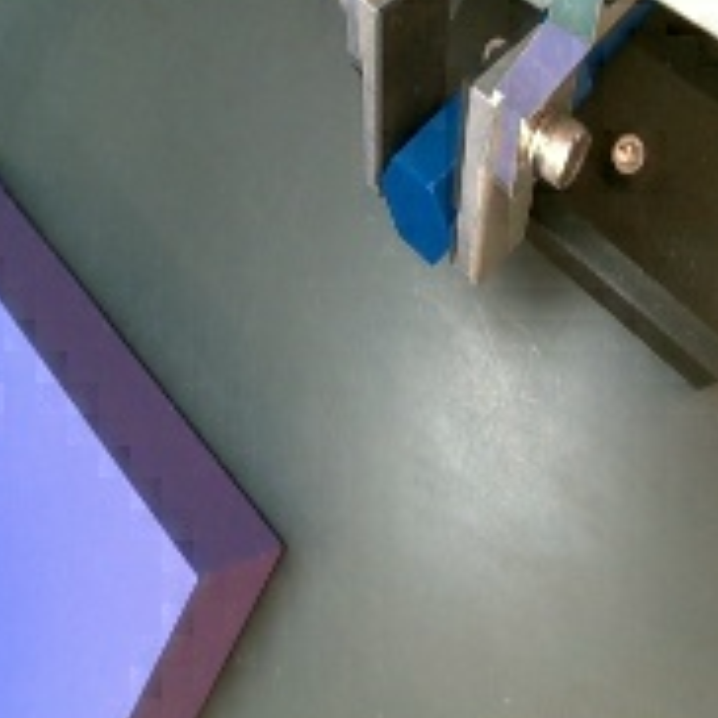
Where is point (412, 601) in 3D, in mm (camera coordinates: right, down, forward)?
(19, 63, 215)

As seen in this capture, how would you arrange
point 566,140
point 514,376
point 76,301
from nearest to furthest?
point 566,140 → point 514,376 → point 76,301

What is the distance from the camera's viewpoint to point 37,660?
0.21 m

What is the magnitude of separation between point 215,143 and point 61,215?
8.5 centimetres

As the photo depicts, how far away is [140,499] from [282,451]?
57 mm

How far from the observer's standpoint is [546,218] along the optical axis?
0.513ft

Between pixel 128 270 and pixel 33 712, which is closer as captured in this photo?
pixel 33 712

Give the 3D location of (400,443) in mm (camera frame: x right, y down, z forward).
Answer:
(15, 22, 220)

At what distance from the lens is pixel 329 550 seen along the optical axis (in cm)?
22.9

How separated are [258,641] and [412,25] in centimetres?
17.7

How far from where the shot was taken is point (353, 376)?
0.750 ft

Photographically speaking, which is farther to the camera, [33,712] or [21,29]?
[21,29]

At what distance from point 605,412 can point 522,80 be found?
11.1cm

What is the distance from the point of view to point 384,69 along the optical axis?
0.444ft

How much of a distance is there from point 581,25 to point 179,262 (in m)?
0.20

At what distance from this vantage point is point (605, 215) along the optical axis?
0.19 m

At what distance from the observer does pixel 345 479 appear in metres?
0.23

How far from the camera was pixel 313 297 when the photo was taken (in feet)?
0.78

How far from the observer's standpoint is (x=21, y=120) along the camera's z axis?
0.31 metres

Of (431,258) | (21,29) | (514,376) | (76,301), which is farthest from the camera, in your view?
(21,29)

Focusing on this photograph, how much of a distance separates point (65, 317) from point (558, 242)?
0.624 feet

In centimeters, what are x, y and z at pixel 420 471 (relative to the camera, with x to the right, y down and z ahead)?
(2.2, 2.9, 21.6)

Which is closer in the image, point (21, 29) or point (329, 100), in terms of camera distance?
point (329, 100)
